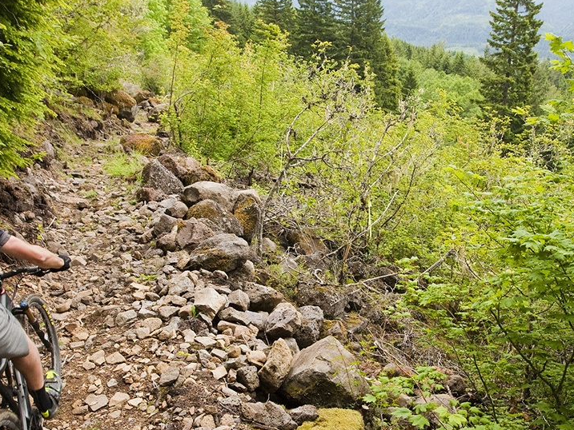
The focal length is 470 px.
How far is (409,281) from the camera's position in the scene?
4.30m

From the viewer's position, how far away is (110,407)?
4.59 metres

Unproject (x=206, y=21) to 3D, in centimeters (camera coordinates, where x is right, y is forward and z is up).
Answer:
(-603, 3751, 1440)

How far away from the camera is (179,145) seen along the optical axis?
14.2 meters

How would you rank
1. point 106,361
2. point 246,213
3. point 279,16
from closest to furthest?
point 106,361, point 246,213, point 279,16

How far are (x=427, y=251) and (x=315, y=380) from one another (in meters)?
5.45

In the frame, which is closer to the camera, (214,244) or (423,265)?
(214,244)

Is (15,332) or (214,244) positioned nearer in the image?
(15,332)

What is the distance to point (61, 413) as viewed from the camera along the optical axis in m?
4.53

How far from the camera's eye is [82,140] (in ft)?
44.5

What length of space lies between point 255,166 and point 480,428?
1110 cm

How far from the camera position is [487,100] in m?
35.6

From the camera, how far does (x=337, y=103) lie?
1123 cm

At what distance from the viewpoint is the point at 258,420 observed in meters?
4.28

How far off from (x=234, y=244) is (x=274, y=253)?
141 centimetres

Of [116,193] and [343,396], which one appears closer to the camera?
[343,396]

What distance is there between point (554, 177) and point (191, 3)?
4082cm

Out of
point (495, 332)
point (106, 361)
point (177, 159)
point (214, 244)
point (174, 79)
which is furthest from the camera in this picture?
point (174, 79)

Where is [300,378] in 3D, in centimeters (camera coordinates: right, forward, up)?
(15, 476, -172)

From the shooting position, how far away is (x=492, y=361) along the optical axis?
4.27 metres

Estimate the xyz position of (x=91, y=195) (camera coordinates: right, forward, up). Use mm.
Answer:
(-3893, 9643, 338)

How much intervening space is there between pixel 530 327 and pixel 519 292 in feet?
1.39

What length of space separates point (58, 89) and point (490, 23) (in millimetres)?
34163
